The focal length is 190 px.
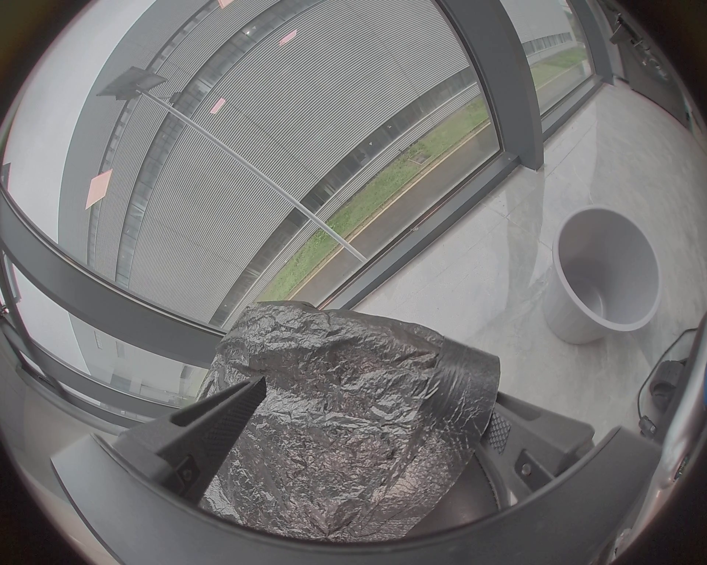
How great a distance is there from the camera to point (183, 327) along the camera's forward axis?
1.919ft

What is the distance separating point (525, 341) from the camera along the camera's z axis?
0.359 meters

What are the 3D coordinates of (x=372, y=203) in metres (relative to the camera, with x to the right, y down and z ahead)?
(0.058, -0.256, 0.585)

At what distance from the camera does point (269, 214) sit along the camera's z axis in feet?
1.629

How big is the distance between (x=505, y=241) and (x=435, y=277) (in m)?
0.253

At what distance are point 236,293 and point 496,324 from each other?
32.23 inches

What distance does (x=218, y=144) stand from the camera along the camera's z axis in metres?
0.334

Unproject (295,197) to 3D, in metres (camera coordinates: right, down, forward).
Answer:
(-0.163, -0.240, 0.495)

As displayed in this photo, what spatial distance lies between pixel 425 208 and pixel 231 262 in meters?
0.696

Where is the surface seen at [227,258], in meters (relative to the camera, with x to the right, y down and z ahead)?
(-0.395, -0.077, 0.527)

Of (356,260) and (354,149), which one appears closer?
(354,149)

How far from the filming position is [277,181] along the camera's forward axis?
450 mm

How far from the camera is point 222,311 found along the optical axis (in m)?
0.639

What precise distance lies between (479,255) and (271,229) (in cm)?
64.0

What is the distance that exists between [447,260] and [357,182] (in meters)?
0.381

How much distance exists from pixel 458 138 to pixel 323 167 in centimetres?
48.3

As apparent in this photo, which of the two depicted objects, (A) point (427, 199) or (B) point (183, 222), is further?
(A) point (427, 199)

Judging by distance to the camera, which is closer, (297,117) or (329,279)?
(297,117)

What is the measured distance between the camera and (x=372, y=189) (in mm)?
555

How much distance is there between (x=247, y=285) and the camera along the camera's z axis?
616 millimetres

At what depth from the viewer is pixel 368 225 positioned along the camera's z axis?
2.079ft
